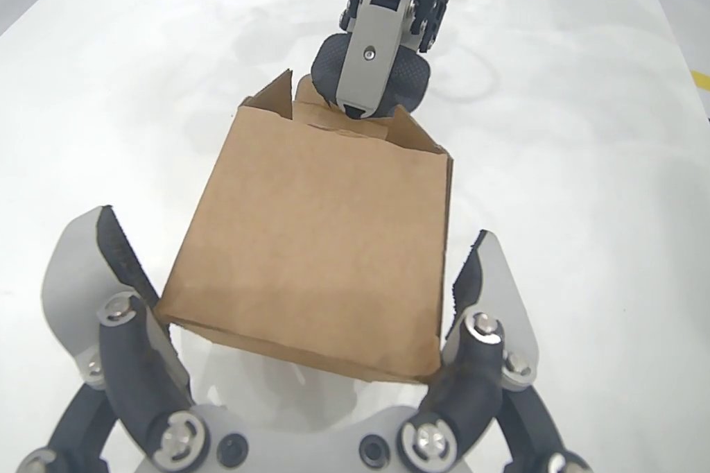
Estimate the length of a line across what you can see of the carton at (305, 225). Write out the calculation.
Physical size ~ 7.9 cm
Endpoints: (204, 190), (443, 274)
Size in pixels = sqrt((443 - 204)**2 + (274 - 190)**2) = 253 px
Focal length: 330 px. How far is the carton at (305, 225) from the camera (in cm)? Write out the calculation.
Distance from the camera = focal length * physical size / size in pixels = 330 * 7.9 / 253 = 10.3 cm
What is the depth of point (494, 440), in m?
0.153
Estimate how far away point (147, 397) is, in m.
0.065
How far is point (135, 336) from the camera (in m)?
0.076
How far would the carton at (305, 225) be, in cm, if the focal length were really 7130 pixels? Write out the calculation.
Distance from the camera = focal length * physical size / size in pixels = 7130 * 7.9 / 253 = 222.6 cm
